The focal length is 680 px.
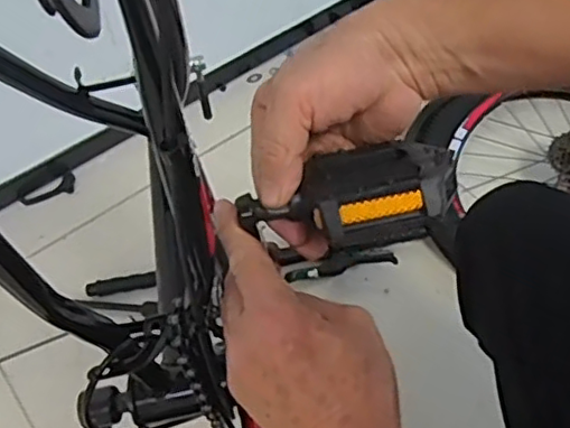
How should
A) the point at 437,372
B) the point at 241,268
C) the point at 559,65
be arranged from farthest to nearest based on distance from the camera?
the point at 437,372 → the point at 241,268 → the point at 559,65

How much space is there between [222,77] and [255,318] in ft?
3.693

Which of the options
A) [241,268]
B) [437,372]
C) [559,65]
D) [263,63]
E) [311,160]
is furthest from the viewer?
[263,63]

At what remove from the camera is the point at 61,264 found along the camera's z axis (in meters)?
1.139

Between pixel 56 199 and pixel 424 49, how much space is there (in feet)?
3.323

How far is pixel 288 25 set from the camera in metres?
1.438

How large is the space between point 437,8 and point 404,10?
0.017 m

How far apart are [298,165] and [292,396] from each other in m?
0.120

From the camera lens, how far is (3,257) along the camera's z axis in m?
0.360

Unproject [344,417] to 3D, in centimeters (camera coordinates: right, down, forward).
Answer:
(2.9, 10.0, 34.3)

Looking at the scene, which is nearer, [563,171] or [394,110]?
[394,110]

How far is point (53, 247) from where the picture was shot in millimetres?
1167

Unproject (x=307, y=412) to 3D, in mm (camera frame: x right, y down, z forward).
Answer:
(11, 99, 347)

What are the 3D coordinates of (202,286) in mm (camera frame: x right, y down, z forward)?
(-46, 40, 388)

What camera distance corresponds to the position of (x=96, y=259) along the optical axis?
1147mm

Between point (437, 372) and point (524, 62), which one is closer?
point (524, 62)

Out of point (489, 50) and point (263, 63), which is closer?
point (489, 50)

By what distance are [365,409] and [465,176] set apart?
0.948 metres

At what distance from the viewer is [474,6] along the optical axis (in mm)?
348

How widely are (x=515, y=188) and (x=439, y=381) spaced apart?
489 millimetres

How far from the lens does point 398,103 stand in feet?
1.289

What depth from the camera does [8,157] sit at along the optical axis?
124.9cm

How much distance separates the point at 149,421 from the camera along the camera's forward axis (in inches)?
19.43
